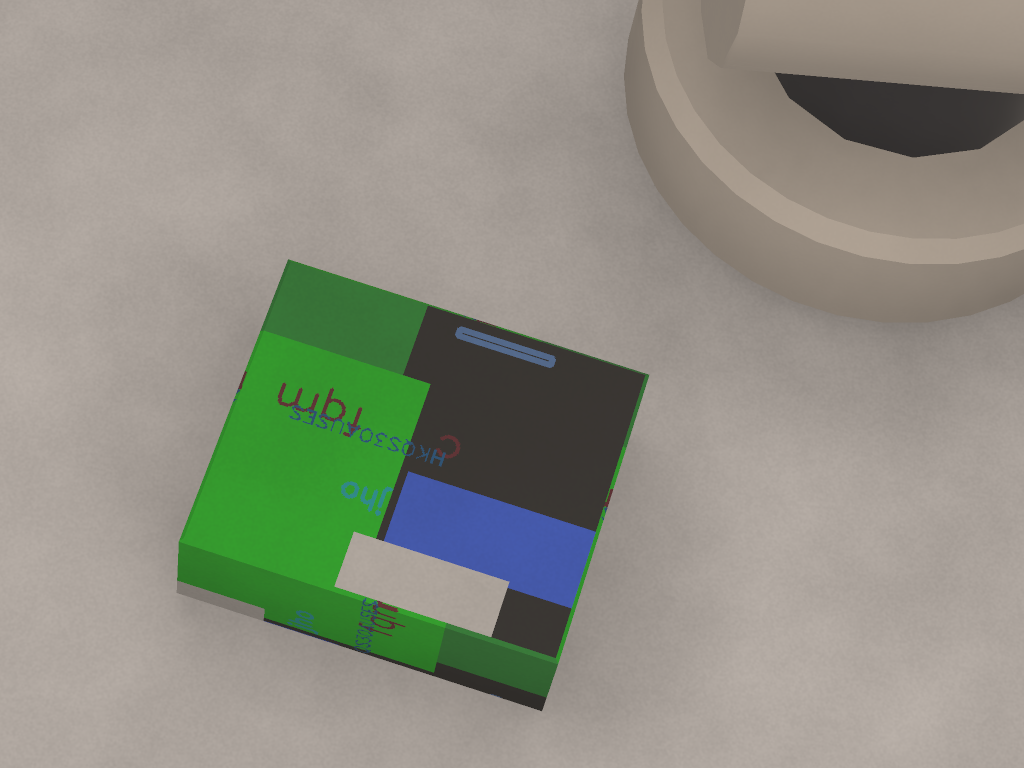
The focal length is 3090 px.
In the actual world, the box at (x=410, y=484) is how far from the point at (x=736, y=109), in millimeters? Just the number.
114
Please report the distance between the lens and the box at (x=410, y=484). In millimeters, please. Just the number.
630
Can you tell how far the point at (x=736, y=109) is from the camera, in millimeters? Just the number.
671
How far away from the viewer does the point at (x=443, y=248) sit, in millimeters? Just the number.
688
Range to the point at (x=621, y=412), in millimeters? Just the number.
643
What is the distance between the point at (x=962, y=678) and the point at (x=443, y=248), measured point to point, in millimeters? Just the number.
148
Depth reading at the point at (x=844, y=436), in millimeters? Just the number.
678
